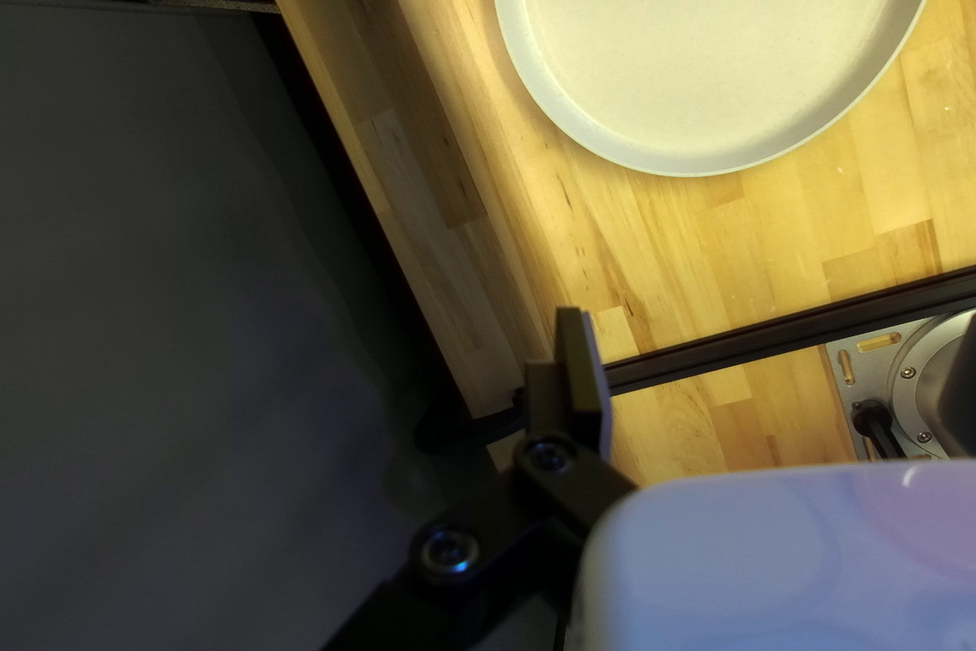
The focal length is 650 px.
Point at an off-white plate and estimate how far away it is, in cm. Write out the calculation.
Position in the image: (690, 80)
Opposite edges: (524, 82), (873, 82)
Apparent size = 873 − 524 = 349 px
Real size ≈ 21.4 cm
Depth = focal length × real size / apparent size = 650 × 21.4 / 349 = 39.9 cm
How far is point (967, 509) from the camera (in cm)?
7.2
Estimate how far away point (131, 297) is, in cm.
40.6
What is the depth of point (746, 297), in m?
0.469
